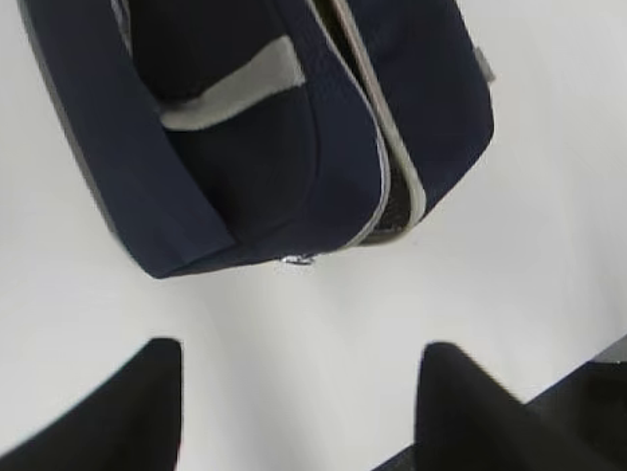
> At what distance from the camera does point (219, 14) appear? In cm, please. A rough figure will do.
The depth is 29 cm.
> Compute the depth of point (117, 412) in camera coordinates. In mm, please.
Roughly 87 mm.
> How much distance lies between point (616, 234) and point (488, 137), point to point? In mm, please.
Roughly 372 mm in a straight line.
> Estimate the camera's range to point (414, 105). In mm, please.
Approximately 330 mm.
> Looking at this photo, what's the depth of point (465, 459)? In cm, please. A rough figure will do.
Looks like 10 cm.
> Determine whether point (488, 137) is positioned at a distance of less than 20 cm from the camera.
no
